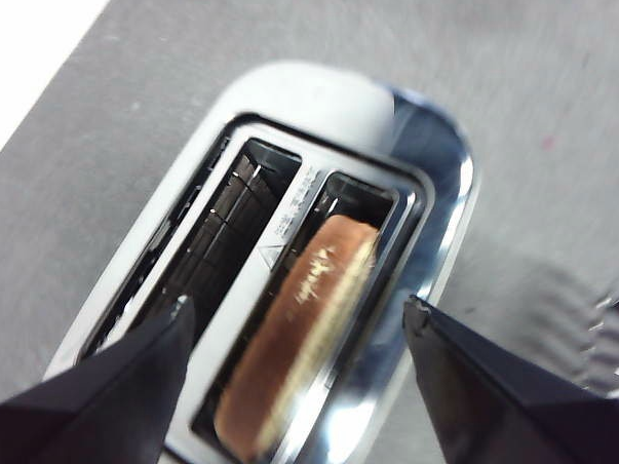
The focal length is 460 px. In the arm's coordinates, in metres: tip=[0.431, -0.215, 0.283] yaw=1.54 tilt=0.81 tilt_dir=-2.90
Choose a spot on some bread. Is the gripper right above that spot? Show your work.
Bread: at (303, 331)
Going straight down, the gripper lands at: (351, 350)
Gap right in the image ≈ -0.011 m
Gap up in the image ≈ 0.003 m
Image right, in the arm's axes = (cos(yaw), sin(yaw)) = (cos(1.54), sin(1.54)) = (0.031, 1.000)
Image up, in the arm's axes = (-sin(yaw), cos(yaw)) = (-1.000, 0.031)
Move = gap right * image right + gap up * image up = -0.011 * (0.031, 1.000) + 0.003 * (-1.000, 0.031) = (-0.003, -0.011) m
New position = tip + move = (0.431, -0.215) + (-0.003, -0.011) = (0.428, -0.226) m
Length of the move = sqrt((-0.003)^2 + (-0.011)^2) = 0.011 m
Lined up (within 0.02 m)? 0.011 < 0.02, so yes
